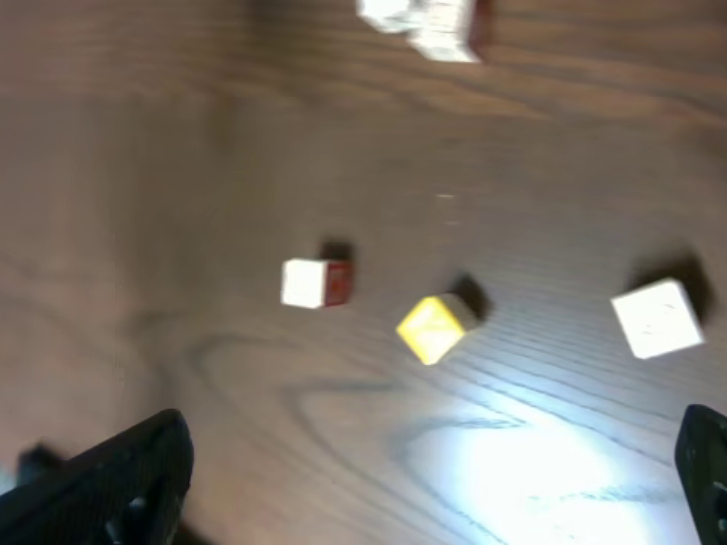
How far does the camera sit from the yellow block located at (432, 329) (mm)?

Depth: 281 millimeters.

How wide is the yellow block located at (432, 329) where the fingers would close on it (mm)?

Looks like 42 millimeters.

